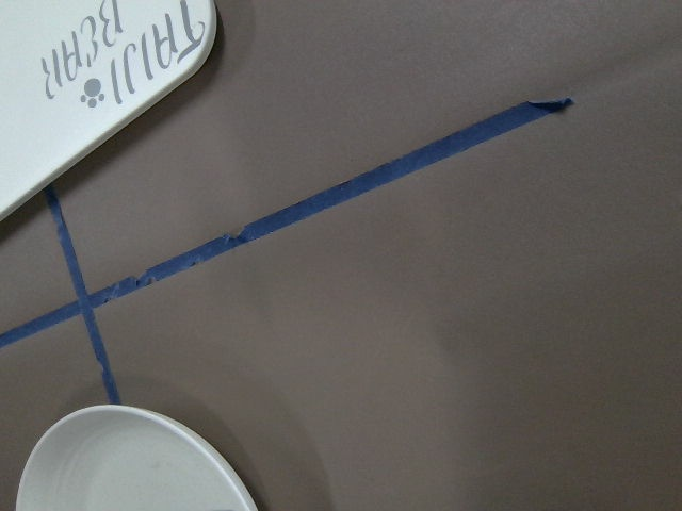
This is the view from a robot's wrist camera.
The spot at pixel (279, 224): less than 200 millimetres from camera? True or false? False
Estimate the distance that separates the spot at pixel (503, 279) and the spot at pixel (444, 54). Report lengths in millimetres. 117 millimetres
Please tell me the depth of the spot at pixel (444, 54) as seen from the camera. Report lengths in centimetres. 24.8 centimetres
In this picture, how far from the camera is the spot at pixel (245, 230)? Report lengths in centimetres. 29.4 centimetres
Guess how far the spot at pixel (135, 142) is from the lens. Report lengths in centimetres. 31.9 centimetres
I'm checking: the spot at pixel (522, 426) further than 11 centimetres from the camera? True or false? True
